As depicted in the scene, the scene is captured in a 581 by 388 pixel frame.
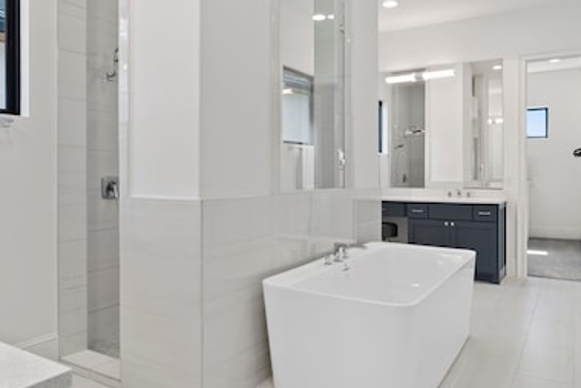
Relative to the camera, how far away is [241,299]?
2346mm

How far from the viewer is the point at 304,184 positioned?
298 cm

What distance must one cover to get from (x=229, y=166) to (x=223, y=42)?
597mm

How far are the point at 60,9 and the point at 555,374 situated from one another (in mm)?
3458

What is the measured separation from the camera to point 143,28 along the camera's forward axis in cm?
229

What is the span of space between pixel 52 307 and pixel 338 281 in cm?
165

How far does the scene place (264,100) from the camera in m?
2.51

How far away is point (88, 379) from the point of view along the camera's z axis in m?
2.58

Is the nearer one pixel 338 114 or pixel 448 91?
pixel 338 114

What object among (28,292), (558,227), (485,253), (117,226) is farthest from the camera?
(558,227)

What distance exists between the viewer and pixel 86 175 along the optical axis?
9.65ft

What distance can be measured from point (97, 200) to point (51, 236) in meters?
0.42

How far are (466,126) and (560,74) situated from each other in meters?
3.30

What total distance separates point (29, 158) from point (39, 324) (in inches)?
36.4

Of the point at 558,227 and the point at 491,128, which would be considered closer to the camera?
the point at 491,128

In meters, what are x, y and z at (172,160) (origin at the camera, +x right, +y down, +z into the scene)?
(-0.56, -0.16, 2.22)

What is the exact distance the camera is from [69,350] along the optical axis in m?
2.83

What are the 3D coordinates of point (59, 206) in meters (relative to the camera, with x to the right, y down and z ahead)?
(-1.35, 0.07, 2.76)

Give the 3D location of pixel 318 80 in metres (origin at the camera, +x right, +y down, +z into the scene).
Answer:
(0.20, -0.81, 3.32)

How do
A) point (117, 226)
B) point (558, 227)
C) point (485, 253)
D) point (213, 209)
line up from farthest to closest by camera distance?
point (558, 227), point (485, 253), point (117, 226), point (213, 209)

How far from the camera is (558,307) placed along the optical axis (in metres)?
3.83

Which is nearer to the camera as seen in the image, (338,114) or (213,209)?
(213,209)

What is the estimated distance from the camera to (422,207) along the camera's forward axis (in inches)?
190
